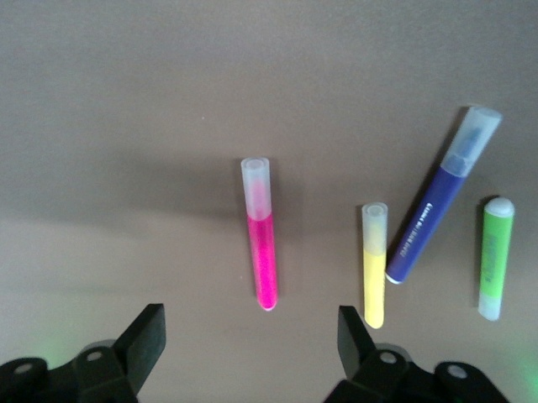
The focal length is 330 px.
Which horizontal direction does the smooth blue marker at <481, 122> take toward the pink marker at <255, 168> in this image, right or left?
left
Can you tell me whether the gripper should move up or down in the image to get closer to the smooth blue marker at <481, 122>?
up
